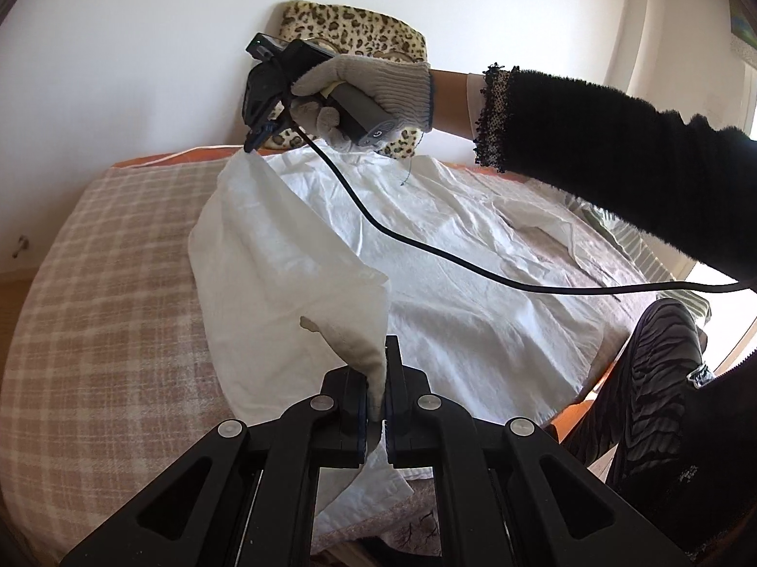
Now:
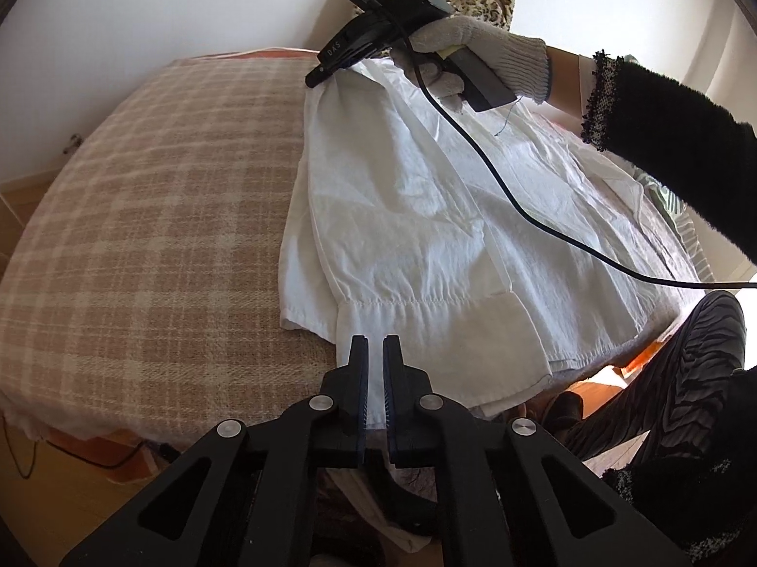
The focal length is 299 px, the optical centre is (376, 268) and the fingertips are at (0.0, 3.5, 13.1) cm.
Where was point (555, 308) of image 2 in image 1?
[491, 400]
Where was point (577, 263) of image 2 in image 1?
[508, 349]
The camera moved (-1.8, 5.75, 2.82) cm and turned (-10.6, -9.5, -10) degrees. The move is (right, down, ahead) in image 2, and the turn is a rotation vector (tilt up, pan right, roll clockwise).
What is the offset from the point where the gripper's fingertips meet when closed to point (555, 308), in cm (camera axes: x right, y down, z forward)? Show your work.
In image 1: (491, 400)
Lens distortion: too large to triangulate
Estimated depth ~ 18.8 cm
Right of the camera ~ 13.0 cm
Down from the camera ~ 2.9 cm
Offset = (right, down, depth) - fingertips = (13.0, 2.9, 18.8) - (0.0, 3.5, 13.1) = (13.0, -0.6, 5.7) cm
If I closed now, would that point be between the fingertips? no
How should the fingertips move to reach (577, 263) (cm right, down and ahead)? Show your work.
In image 1: (508, 349)
Lens distortion: too large to triangulate
Estimated depth ~ 21.4 cm
Right of the camera ~ 17.2 cm
Down from the camera ~ -0.4 cm
Offset = (right, down, depth) - fingertips = (17.2, -0.4, 21.4) - (0.0, 3.5, 13.1) = (17.2, -3.9, 8.3) cm
If I closed now, would that point be between the fingertips? no
